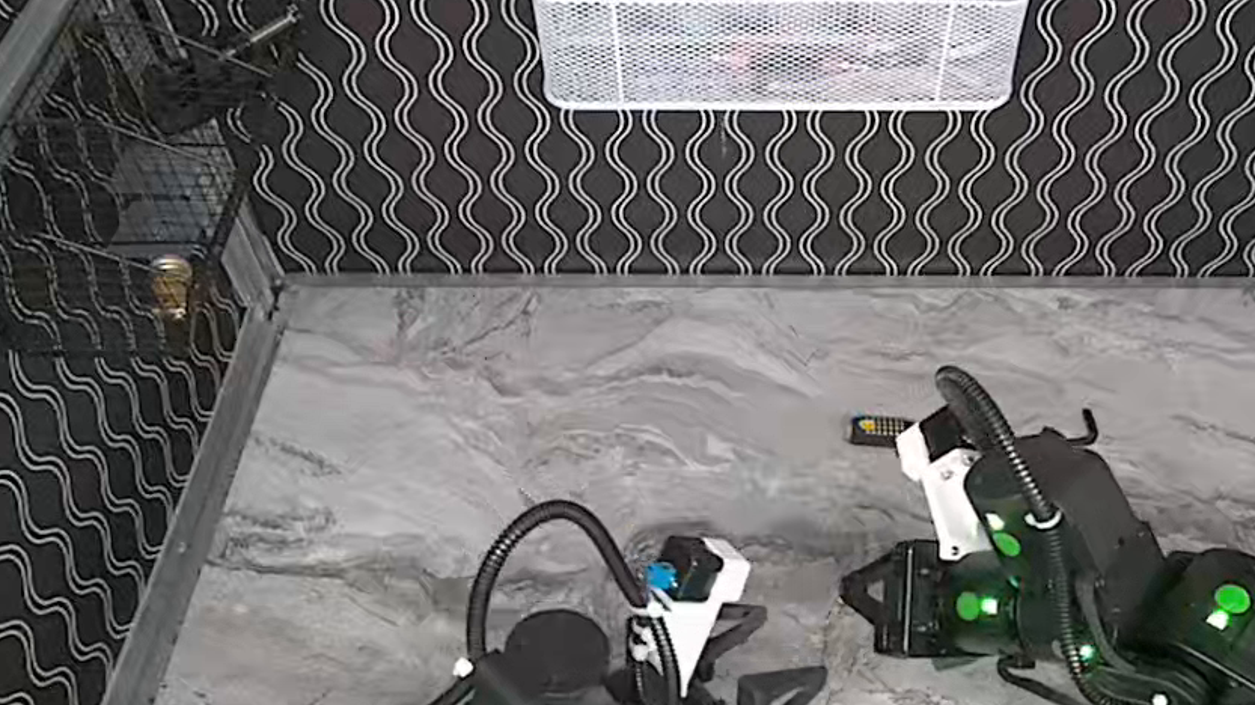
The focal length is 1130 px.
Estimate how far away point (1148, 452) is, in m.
1.092
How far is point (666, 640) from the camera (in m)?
0.629
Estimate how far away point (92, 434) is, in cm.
96.0
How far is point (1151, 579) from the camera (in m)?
0.557
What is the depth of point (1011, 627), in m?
0.609
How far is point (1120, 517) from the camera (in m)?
0.541
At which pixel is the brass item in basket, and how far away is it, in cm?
(170, 270), 82.8 cm
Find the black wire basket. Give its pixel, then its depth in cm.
(98, 181), 95.4 cm
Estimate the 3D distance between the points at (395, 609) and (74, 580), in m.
0.256
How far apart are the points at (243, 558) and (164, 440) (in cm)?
16.1
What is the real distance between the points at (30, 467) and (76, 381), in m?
0.091
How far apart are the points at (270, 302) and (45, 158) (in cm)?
35.3
